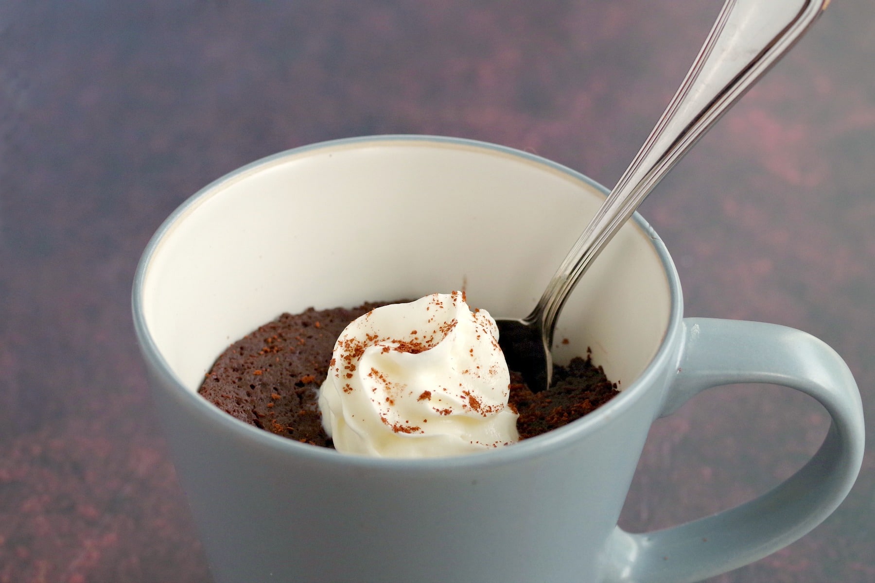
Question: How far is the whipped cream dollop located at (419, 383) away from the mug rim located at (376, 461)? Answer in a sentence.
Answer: The actual distance between the whipped cream dollop located at (419, 383) and the mug rim located at (376, 461) is close to 4.7 cm.

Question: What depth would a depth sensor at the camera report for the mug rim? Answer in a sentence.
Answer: Looking through the camera, the mug rim is about 19.4 cm away.

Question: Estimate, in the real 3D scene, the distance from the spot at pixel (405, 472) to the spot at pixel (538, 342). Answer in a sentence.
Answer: The estimated distance from the spot at pixel (538, 342) to the spot at pixel (405, 472) is 8.0 cm.

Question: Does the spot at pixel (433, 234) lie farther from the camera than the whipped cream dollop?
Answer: Yes

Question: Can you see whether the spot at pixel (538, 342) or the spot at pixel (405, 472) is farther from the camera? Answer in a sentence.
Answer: Depth comparison of the spot at pixel (538, 342) and the spot at pixel (405, 472): the farther is the spot at pixel (538, 342).

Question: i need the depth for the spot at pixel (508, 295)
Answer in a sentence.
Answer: The spot at pixel (508, 295) appears at a camera distance of 28.1 cm.

